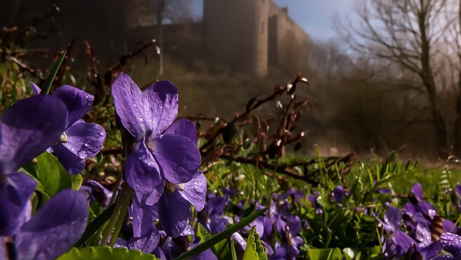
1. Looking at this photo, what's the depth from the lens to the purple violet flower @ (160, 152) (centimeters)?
It's roughly 9.2cm from the lens.
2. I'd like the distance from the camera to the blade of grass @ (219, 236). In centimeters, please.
Maybe 9.0cm.
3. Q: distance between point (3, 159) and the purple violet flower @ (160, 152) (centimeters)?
It comes to 2.4cm.
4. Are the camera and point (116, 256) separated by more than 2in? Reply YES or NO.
YES
